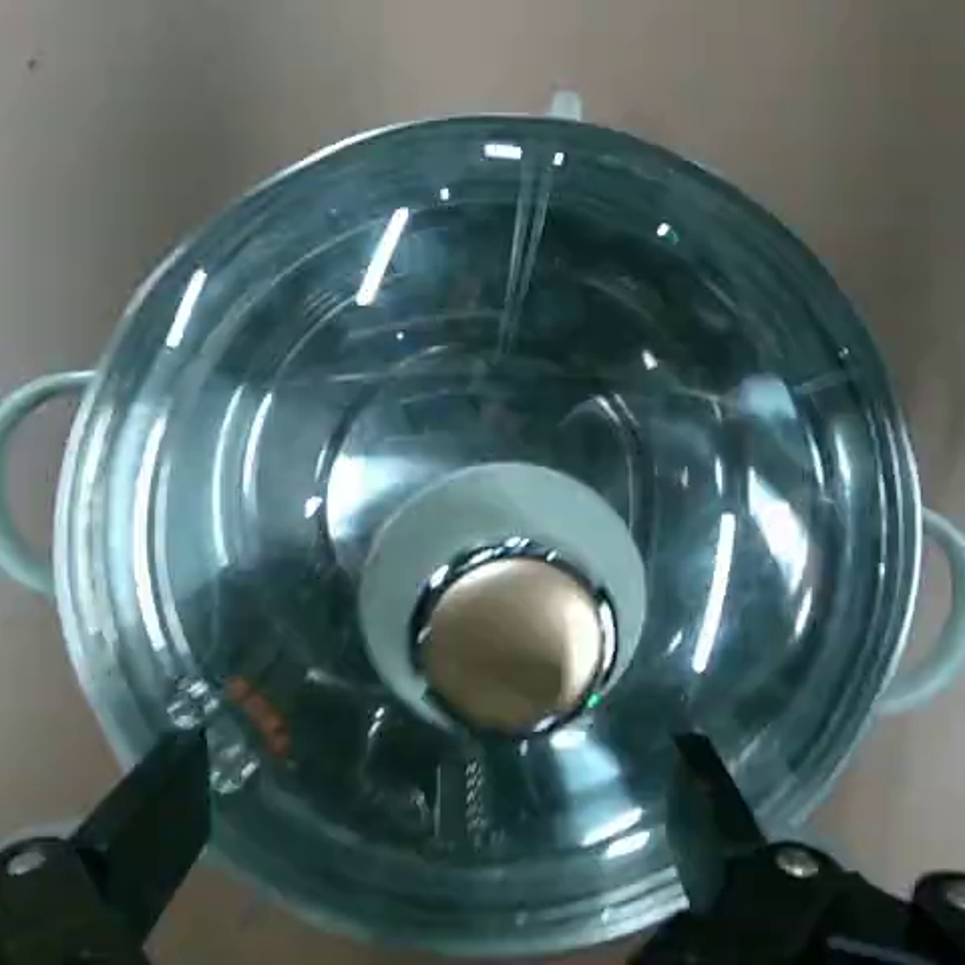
Looking at the gripper, is the lid knob off to its left or its right?
Right.
In the gripper's own coordinates, how far up or down is the lid knob from its approach axis?
Up 2.1cm.
What forward distance along the gripper's pointing direction separates the fingertips from the lid knob?
0.8cm.
